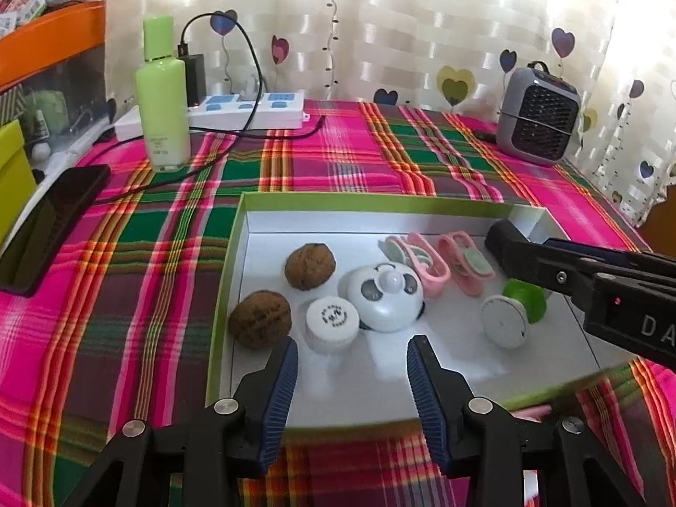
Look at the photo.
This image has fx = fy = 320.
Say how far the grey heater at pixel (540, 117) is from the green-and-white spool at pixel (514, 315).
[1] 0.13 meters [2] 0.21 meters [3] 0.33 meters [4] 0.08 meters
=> 3
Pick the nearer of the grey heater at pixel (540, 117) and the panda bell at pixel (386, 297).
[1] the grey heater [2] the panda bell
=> 2
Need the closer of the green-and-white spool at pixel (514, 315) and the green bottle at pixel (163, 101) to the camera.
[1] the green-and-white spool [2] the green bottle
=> 1
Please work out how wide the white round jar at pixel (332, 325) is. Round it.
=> 0.03 meters
